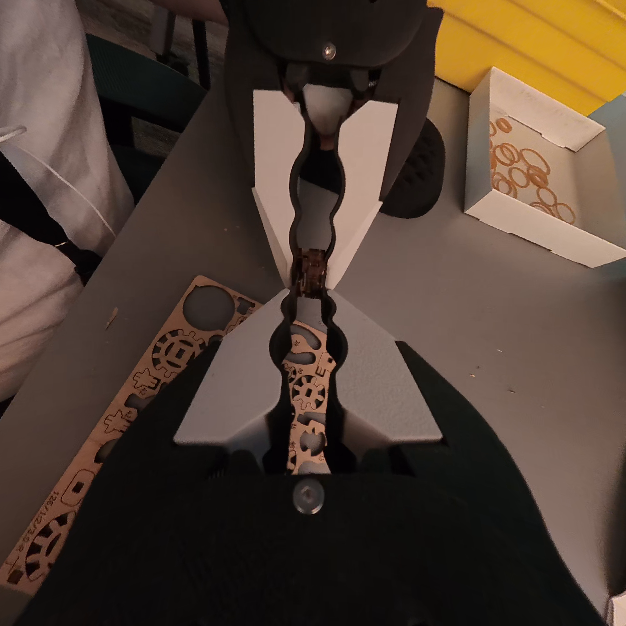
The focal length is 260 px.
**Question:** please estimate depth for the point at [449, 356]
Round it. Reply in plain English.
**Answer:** The picture puts the point at [449, 356] at a depth of 21 cm.

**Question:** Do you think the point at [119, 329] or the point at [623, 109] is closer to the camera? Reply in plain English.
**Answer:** Measured from the camera, the closer of the point at [119, 329] and the point at [623, 109] is the point at [119, 329].

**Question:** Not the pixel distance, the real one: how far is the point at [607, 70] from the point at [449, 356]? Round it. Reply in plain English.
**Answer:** The distance from the point at [607, 70] to the point at [449, 356] is 36 cm.

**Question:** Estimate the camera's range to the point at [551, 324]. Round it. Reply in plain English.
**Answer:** The depth of the point at [551, 324] is 25 cm.

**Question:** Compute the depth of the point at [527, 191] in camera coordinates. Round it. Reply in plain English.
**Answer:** The z-distance from the camera to the point at [527, 191] is 30 cm.

